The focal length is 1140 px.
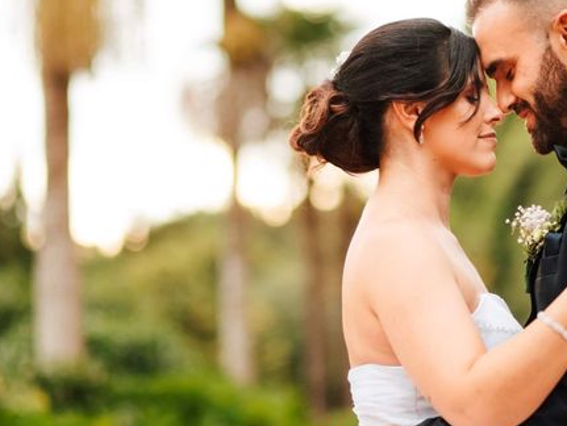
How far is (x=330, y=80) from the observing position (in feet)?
10.5

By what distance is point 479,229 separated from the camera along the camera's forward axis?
30814mm

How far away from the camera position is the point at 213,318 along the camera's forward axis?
38.9 meters

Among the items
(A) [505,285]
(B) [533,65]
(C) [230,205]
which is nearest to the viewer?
(B) [533,65]

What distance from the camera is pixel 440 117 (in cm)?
299

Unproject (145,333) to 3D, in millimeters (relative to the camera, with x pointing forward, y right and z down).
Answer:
(14152, -1703, 1486)

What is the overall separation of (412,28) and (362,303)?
74 centimetres

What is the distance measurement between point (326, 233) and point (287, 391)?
31.2 meters

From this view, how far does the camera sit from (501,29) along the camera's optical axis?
9.87 feet

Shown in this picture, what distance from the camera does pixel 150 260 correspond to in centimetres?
4311

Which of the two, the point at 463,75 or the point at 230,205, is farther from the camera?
the point at 230,205

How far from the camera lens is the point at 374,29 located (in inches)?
122

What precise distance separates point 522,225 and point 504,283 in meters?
29.2

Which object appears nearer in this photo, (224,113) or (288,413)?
(288,413)

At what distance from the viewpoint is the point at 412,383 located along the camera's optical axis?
289 centimetres

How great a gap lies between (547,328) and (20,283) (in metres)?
23.8

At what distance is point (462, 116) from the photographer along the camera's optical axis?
2988 mm

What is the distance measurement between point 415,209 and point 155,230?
1947 inches

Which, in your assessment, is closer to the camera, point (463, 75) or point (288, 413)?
point (463, 75)

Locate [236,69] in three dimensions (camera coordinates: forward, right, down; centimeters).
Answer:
(1887, -78, -237)

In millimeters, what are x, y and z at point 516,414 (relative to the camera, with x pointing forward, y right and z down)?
(2545, 523, 454)

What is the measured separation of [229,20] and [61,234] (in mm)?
7284

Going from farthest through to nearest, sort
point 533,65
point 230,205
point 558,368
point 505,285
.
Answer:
point 505,285
point 230,205
point 533,65
point 558,368
